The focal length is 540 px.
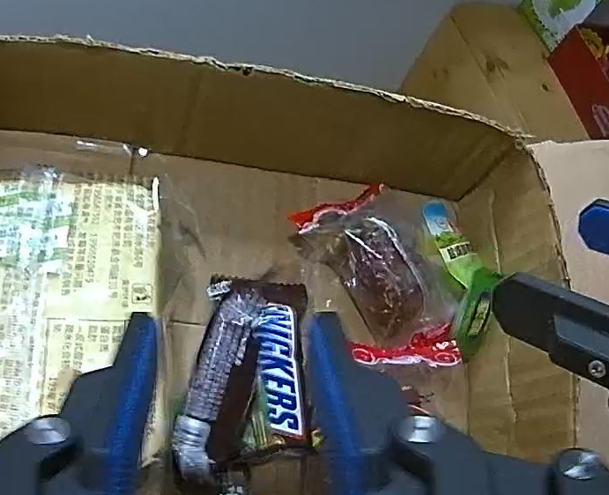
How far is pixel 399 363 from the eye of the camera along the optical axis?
0.20 metres

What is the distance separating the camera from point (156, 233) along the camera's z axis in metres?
0.19

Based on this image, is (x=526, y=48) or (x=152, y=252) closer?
(x=152, y=252)

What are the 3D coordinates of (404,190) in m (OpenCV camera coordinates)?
(0.051, -0.028, 0.267)

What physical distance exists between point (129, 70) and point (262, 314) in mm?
107

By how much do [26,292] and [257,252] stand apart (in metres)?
0.10

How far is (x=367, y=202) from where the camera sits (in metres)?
0.24

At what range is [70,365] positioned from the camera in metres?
0.16

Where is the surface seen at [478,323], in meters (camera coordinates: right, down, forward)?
(0.077, 0.035, 0.231)

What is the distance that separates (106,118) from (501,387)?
208mm

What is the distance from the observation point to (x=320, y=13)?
0.70 metres

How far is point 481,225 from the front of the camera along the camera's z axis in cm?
25.7

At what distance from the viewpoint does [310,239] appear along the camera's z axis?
22.6 centimetres

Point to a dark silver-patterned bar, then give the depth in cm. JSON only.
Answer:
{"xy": [219, 360], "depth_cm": 18.3}

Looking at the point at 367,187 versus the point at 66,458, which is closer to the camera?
the point at 66,458

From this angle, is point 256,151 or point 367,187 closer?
point 256,151

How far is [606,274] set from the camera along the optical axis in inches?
11.90

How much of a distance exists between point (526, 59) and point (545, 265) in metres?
0.66
